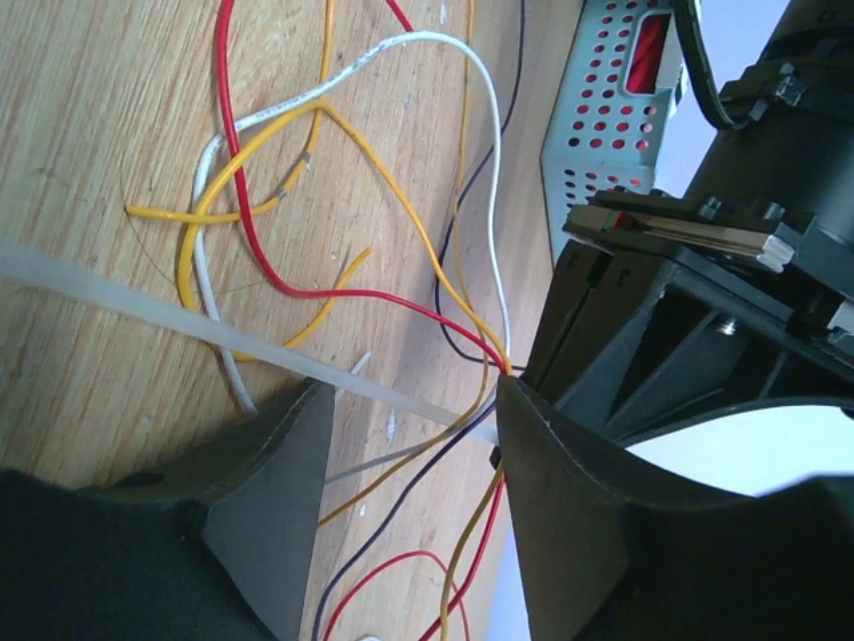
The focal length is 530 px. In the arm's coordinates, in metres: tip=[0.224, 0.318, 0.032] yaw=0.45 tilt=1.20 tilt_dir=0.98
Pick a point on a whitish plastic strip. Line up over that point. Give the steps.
Whitish plastic strip: pixel (22, 266)
Going straight down, the gripper lands at: (322, 368)
Offset right in the image ≈ -0.075 m
Offset up in the image ≈ 0.052 m
Image right, in the arm's axes = (cos(yaw), sin(yaw)) = (cos(0.45), sin(0.45)) = (0.900, 0.435)
Image up, in the arm's axes = (-sin(yaw), cos(yaw)) = (-0.435, 0.900)
Move = offset right × image right + offset up × image up = -0.075 × (0.900, 0.435) + 0.052 × (-0.435, 0.900) = (-0.090, 0.014) m
Goal = tip + move = (0.224, 0.318) + (-0.090, 0.014) = (0.134, 0.332) m
Distance to move = √((-0.090)² + 0.014²) = 0.091 m
Lined up already (within 0.02 m)? 0.091 ≥ 0.02, so no
